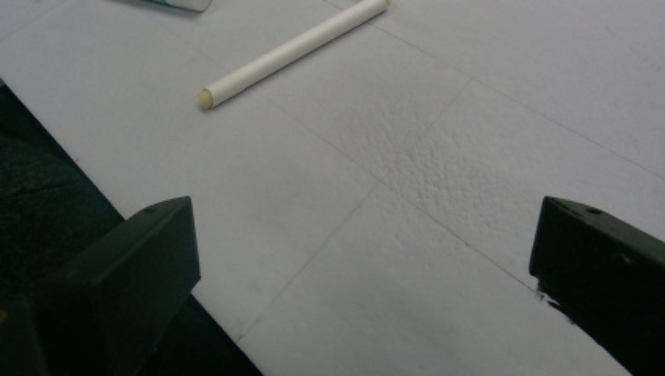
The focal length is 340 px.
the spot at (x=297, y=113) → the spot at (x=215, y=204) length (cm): 7.4
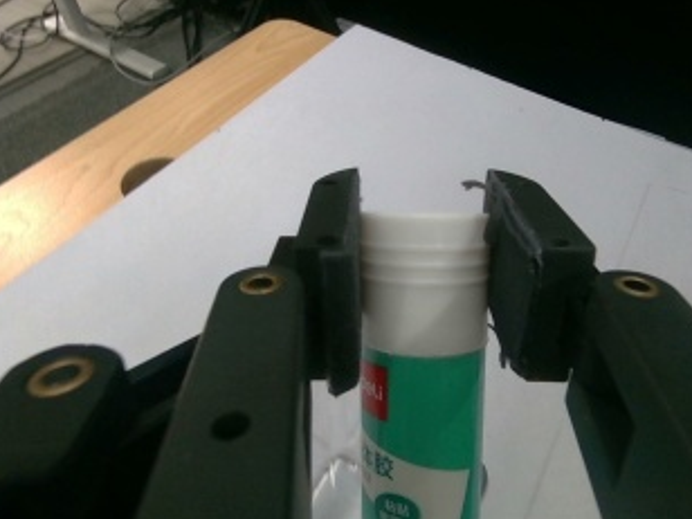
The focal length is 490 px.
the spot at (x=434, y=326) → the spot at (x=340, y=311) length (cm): 2.3
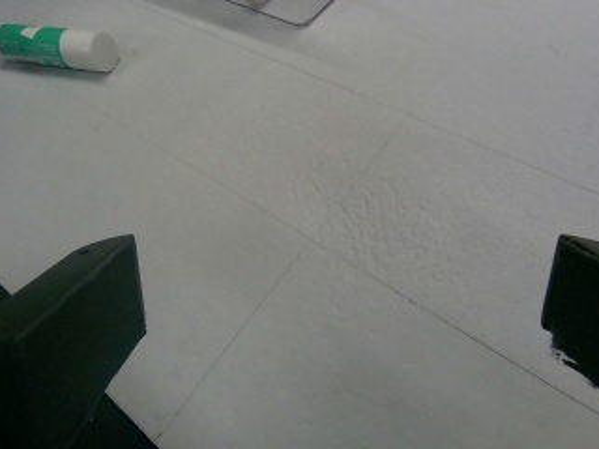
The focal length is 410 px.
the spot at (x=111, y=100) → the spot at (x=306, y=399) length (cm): 22.4
